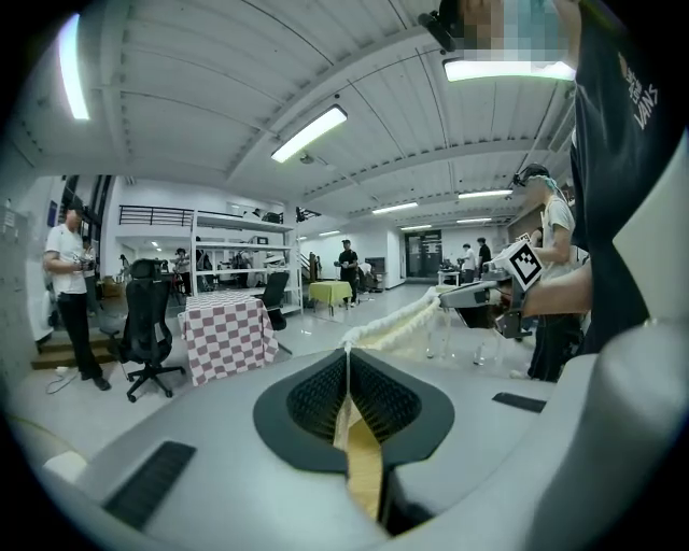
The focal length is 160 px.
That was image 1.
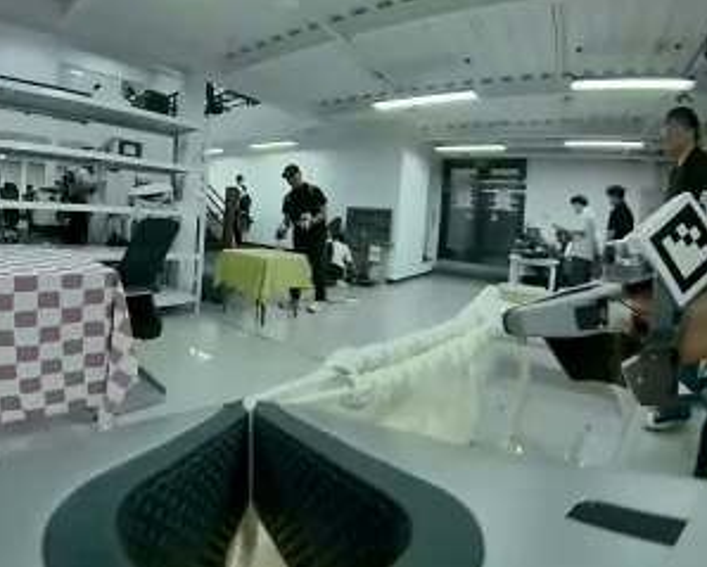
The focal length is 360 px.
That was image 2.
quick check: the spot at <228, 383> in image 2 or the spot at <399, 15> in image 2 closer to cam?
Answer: The spot at <228, 383> in image 2
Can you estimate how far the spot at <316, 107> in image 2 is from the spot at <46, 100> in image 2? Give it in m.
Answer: 3.79 m
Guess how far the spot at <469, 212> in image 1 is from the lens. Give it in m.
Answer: 4.51 m
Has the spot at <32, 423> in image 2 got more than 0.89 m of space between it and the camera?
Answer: Yes
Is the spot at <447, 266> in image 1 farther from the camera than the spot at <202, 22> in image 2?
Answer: Yes
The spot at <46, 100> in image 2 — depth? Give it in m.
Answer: 1.78 m
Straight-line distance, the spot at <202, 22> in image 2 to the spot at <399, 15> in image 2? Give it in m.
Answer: 1.85 m
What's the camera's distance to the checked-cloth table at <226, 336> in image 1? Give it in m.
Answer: 1.05 m
